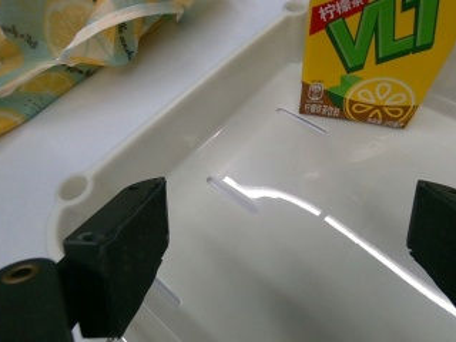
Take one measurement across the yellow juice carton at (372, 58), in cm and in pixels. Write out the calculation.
True span: about 6.3 cm
Opposite edges: (305, 54), (442, 64)
Apparent span = sqrt((442 - 305)^2 + (64 - 54)^2) = 137 px
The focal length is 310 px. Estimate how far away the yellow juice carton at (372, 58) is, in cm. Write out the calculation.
Depth = focal length * true span / apparent span = 310 * 6.3 / 137 = 14.3 cm
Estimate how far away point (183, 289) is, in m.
0.141
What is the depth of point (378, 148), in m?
0.173
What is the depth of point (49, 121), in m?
0.204
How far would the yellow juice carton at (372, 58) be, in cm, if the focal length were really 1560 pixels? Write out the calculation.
Depth = focal length * true span / apparent span = 1560 * 6.3 / 137 = 71.7 cm
